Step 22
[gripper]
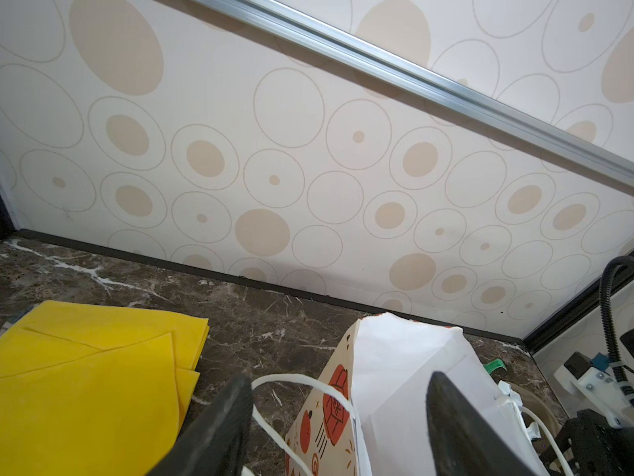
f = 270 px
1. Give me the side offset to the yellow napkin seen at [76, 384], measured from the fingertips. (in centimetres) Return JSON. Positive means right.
{"right_cm": -28.4}
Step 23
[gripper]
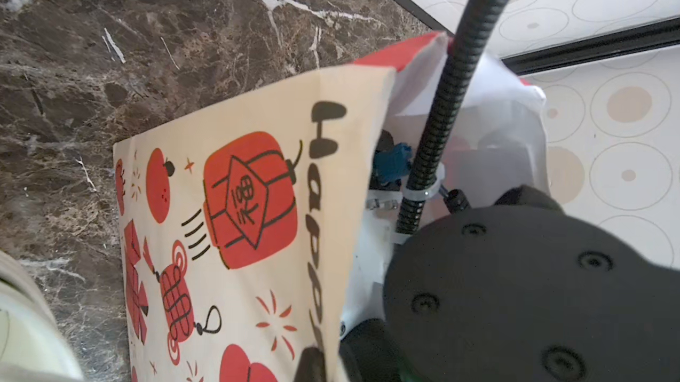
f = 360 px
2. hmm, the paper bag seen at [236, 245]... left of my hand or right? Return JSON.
{"value": "left"}
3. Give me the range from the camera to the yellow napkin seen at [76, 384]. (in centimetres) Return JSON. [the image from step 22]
{"value_cm": 28.9}
